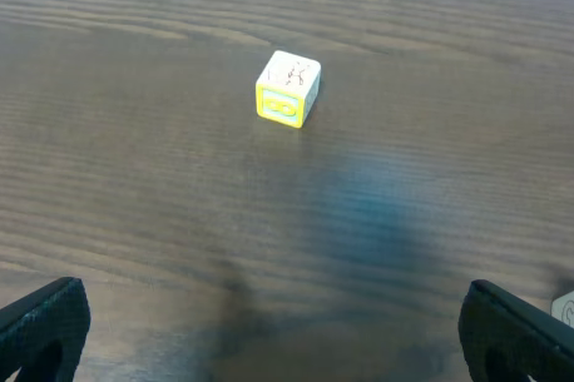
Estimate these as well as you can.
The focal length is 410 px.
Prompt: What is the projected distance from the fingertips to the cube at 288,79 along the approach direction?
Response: about 16.1 cm

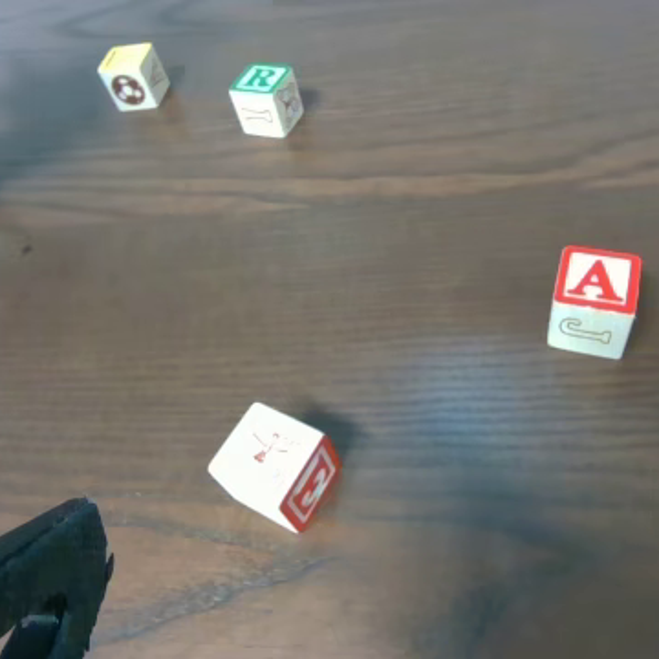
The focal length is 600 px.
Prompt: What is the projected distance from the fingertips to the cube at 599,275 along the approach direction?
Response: about 14.1 cm

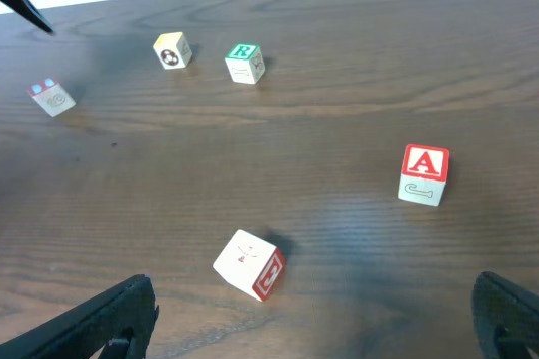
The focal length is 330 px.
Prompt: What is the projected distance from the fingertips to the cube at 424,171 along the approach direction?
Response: about 13.3 cm

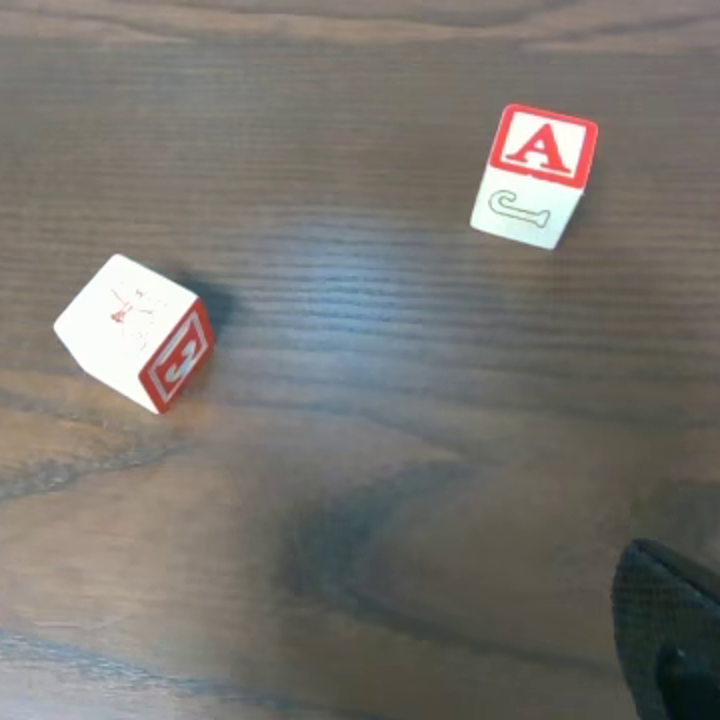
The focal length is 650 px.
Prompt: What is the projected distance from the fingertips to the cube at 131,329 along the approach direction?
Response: about 9.4 cm

